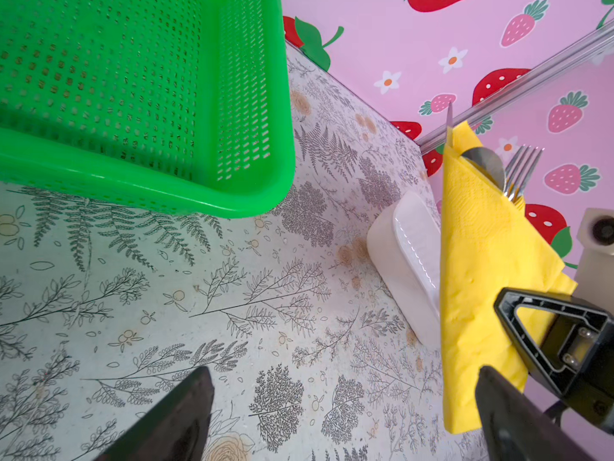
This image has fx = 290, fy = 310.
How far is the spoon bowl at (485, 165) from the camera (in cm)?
18.7
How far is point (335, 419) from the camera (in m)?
0.306
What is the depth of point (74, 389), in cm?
17.6
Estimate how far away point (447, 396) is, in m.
0.197
